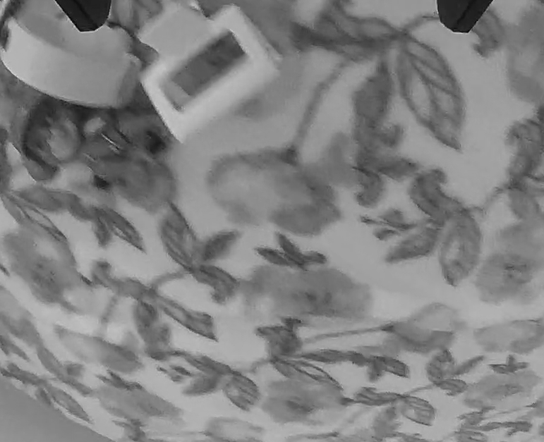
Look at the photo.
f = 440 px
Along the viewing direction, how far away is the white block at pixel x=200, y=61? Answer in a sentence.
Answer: The depth is 0.158 m.
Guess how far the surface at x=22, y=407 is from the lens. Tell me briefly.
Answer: Looks like 0.366 m.
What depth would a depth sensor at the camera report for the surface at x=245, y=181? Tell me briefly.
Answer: Somewhere near 0.215 m.
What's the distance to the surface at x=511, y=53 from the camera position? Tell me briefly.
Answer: Looks like 0.171 m.
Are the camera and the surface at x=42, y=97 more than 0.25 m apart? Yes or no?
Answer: No.
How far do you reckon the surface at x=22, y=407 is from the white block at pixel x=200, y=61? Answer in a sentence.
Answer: They're about 0.405 m apart.
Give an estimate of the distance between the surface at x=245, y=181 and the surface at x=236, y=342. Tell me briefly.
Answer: Roughly 0.120 m in a straight line.
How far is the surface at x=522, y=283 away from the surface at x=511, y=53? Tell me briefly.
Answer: About 0.148 m, straight-line.
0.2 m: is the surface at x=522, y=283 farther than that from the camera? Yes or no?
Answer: Yes.
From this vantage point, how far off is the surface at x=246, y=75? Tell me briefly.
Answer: Maybe 0.158 m.
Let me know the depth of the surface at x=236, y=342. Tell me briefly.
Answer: Roughly 0.280 m.
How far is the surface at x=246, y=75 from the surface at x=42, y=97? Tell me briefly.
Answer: Best guess: 0.096 m.
